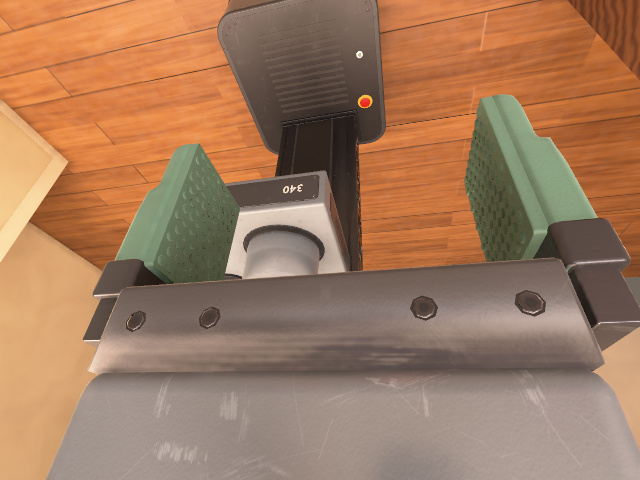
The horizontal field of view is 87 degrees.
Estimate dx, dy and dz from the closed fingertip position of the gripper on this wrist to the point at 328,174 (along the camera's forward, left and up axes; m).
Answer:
(0.866, -0.019, 0.165)

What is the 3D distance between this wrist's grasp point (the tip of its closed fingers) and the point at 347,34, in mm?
979

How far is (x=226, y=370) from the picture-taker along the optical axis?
0.209 ft

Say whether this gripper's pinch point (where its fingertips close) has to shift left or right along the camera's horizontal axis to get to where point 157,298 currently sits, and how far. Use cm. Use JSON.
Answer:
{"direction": "left", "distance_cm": 4.3}

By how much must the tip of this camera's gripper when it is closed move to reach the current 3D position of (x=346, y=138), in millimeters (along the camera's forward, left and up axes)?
(942, -78, 294)

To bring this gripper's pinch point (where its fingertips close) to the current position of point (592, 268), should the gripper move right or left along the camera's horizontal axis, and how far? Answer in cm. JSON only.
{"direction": "right", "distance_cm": 4.7}

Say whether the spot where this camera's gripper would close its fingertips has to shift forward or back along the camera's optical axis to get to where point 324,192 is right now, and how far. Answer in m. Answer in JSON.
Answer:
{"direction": "forward", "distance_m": 0.429}

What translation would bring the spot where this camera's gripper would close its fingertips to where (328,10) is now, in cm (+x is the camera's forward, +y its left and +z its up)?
(76.4, -1.6, 58.0)

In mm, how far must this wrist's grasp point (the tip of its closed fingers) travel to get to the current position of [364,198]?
1765

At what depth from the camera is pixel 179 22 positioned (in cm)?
116.4

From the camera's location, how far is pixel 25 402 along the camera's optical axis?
6.794 ft

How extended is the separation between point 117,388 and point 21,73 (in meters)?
1.857

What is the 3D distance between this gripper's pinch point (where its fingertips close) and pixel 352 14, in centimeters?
96.2

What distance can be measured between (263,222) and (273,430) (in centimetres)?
54.5

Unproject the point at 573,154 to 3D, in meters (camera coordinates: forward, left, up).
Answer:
(1.556, -1.174, 0.396)

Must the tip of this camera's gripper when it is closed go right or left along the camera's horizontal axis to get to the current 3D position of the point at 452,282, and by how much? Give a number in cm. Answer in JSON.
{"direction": "right", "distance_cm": 1.8}

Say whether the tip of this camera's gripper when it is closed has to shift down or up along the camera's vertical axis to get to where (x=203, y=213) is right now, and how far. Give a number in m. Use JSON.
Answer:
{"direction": "down", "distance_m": 0.020}

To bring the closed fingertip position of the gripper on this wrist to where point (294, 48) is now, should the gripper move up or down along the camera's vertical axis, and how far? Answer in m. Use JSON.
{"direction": "up", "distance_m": 0.526}

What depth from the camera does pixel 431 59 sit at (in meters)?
1.230

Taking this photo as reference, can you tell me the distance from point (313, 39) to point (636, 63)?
2.618ft
